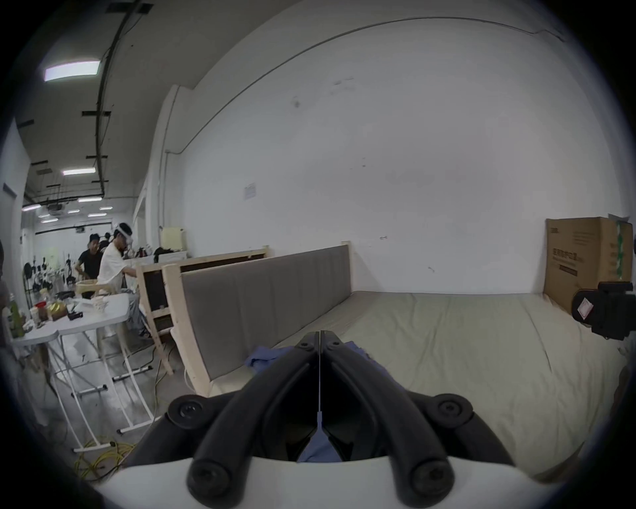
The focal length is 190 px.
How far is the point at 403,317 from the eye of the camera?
0.85m

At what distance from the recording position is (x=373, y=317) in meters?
0.90

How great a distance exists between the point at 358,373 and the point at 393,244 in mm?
1295

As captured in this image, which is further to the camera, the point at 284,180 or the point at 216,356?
the point at 284,180

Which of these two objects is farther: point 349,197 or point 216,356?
point 349,197

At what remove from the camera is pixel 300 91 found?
147.0 centimetres

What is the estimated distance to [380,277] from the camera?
1324 millimetres

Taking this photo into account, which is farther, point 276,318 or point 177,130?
point 177,130

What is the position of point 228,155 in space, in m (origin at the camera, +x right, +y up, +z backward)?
(-1.216, 1.348, -2.139)

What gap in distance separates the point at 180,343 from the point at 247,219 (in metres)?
1.77

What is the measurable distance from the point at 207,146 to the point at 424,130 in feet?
10.32

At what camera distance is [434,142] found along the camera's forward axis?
99.0 centimetres

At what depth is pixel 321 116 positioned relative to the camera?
1.40 metres

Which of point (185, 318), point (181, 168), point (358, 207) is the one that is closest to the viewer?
point (185, 318)

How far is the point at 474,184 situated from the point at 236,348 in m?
1.55

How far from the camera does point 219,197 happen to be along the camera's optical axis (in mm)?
2301

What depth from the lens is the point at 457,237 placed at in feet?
3.31

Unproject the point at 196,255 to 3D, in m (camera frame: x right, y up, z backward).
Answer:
(-2.127, -0.010, -2.861)

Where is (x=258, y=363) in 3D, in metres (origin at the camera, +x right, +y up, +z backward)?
(-0.191, -0.348, -0.523)

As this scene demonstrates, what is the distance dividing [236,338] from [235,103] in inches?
122.39

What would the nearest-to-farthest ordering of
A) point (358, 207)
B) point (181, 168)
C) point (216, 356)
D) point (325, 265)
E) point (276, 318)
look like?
point (216, 356) < point (276, 318) < point (325, 265) < point (358, 207) < point (181, 168)

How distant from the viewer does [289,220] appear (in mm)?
1696

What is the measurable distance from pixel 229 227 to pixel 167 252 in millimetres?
1699
